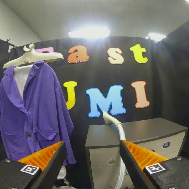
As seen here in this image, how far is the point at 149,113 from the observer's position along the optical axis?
102.9 centimetres

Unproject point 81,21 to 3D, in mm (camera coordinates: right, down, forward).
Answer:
(-317, -2105, 2270)

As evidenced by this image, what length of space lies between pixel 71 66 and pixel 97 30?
93.33 inches

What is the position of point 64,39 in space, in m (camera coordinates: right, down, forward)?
(-0.331, -0.694, 1.085)

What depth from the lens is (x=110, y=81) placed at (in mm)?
1058

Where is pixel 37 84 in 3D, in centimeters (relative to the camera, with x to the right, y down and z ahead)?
(-25.4, -4.8, 45.5)

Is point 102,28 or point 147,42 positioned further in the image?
point 102,28

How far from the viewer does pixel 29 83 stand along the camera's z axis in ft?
1.485

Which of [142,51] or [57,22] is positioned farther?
[57,22]

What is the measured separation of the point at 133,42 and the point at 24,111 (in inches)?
51.03

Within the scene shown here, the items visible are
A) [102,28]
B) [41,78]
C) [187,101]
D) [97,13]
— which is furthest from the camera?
[102,28]

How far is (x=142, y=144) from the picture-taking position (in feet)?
1.349

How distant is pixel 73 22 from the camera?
7.498 feet

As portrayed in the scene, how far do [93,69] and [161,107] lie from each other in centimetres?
82.7

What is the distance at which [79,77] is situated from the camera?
3.456ft

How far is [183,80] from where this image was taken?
30.68 inches

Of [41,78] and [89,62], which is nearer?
[41,78]

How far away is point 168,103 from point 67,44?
1.262 m

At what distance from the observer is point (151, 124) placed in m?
0.595

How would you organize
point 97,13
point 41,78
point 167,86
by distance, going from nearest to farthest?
point 41,78 → point 167,86 → point 97,13

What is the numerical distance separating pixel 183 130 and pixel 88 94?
826mm

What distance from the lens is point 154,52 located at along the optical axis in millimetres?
1104

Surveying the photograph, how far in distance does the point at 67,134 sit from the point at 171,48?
1.229 metres
